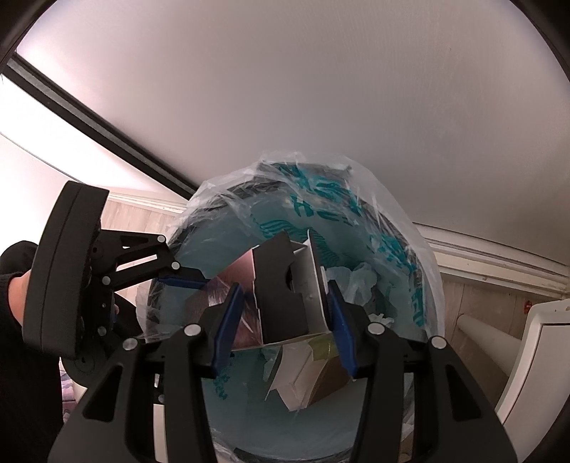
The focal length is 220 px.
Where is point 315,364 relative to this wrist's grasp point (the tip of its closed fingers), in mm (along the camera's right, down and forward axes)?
(34, 96, 71)

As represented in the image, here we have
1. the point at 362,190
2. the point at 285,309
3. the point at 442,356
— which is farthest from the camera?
the point at 362,190

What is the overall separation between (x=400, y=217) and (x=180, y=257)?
0.20 metres

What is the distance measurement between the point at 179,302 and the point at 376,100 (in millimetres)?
297

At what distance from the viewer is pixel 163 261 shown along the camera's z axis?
166 mm

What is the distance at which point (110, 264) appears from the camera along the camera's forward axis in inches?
5.12

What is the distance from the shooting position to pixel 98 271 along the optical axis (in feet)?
0.40

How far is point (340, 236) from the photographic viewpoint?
0.20m

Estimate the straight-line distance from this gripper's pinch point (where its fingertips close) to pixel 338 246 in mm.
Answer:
100

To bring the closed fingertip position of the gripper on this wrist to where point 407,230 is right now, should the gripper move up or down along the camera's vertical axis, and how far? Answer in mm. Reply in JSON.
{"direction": "up", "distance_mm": 41}

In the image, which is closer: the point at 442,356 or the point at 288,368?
the point at 442,356

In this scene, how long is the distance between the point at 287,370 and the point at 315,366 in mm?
30

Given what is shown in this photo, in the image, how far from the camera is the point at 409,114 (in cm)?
18.1

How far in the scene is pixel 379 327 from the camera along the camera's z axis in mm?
76

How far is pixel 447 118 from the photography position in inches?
6.10

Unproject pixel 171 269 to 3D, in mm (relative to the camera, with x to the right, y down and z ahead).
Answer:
(-94, 27, 168)

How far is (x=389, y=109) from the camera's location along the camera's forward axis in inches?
7.38

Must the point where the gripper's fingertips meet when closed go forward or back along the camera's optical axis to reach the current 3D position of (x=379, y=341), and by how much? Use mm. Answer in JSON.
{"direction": "back", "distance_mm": 63}

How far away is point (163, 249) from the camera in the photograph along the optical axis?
17.4cm

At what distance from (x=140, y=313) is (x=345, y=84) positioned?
309mm

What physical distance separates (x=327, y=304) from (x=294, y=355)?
13.5 centimetres

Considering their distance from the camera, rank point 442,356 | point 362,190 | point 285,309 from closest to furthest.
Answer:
point 442,356
point 285,309
point 362,190

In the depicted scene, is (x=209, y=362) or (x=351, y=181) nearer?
(x=209, y=362)

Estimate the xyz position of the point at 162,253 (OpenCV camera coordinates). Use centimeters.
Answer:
(-10.5, 1.4, 17.1)

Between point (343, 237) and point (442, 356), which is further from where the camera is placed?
point (343, 237)

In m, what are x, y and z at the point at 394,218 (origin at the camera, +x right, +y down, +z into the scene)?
(0.078, -0.013, 0.138)

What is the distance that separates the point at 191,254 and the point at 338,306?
0.17 m
